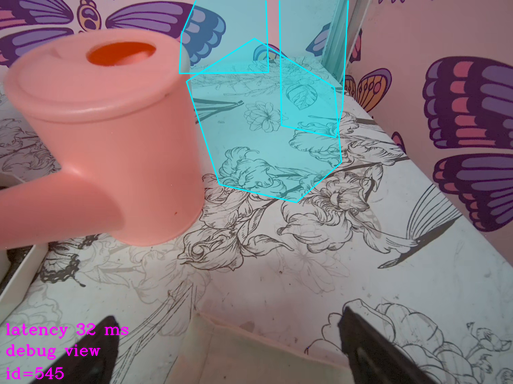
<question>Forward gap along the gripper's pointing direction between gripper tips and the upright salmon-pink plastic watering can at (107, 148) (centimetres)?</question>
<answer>About 5.4 cm along the axis.</answer>
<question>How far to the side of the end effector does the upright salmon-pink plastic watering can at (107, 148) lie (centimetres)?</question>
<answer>About 6.0 cm to the left, I think.</answer>
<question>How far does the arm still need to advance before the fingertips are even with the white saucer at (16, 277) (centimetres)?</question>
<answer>Estimated 5.8 cm.</answer>
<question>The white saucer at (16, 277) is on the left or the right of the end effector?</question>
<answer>Going by the photo, left.</answer>
